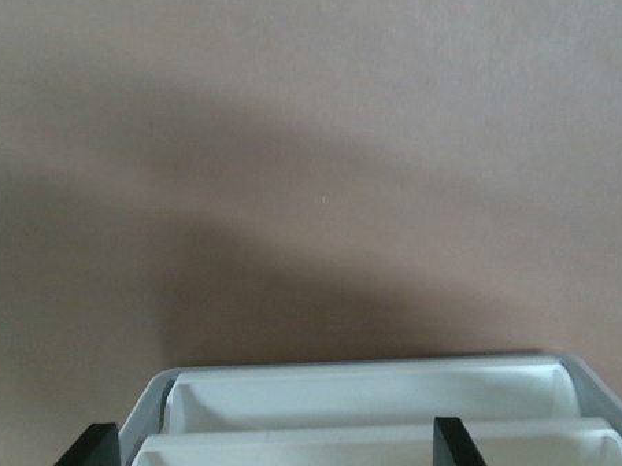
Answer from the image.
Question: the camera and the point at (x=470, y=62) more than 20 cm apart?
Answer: yes

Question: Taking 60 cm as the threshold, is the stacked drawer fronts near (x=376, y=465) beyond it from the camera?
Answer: no

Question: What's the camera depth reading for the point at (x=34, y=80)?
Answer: 31.5 cm

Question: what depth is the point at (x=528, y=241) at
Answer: 33.4 cm

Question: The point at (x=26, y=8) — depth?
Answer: 30.3 cm

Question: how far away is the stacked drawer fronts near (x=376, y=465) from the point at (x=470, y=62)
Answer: 23.0 cm

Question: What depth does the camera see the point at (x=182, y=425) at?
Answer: 34.1 cm

